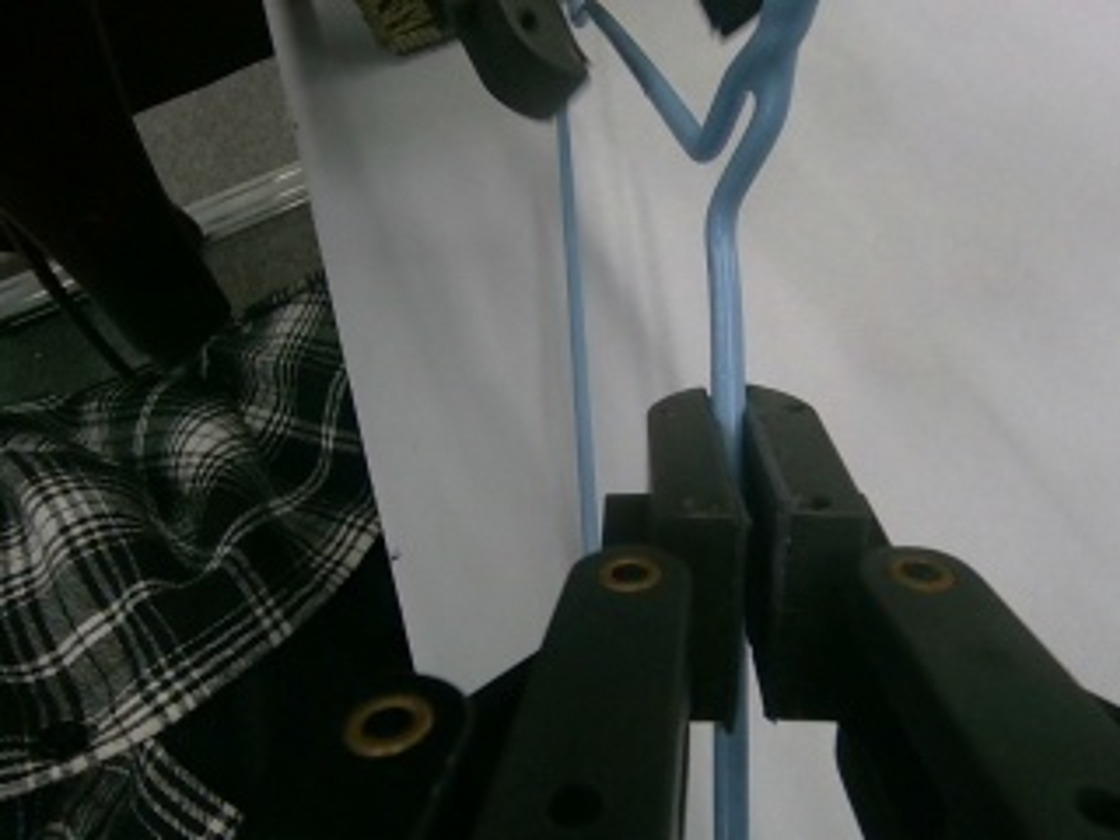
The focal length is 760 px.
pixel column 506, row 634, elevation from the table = 0.0 cm.
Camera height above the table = 20.8 cm.
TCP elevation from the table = 10.3 cm.
